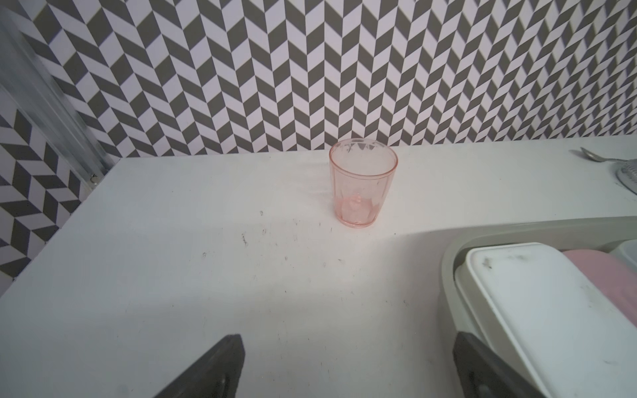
<question>how far away is the surface at <435, 80> from the camera in this shot
a. 21.8 inches
b. 10.9 inches
c. 15.4 inches</question>
<answer>c</answer>
<question>Measure the straight-line distance from the surface at <378, 100> to the surface at <441, 158>.
a. 24.7 inches
b. 12.1 inches
c. 5.9 inches</question>
<answer>c</answer>
<question>How far away from the viewer does the surface at <532, 57> sit?
a. 33.9 inches
b. 15.6 inches
c. 7.2 inches
d. 73.5 inches</question>
<answer>b</answer>
<question>Less than 17 inches from the camera: is that where the surface at <192, 197> is?
a. Yes
b. No</question>
<answer>a</answer>
<question>The surface at <378, 100> — depth?
a. 7.7 inches
b. 15.6 inches</question>
<answer>b</answer>
<question>The surface at <142, 214> — depth?
a. 6.9 inches
b. 4.4 inches
c. 10.7 inches</question>
<answer>c</answer>
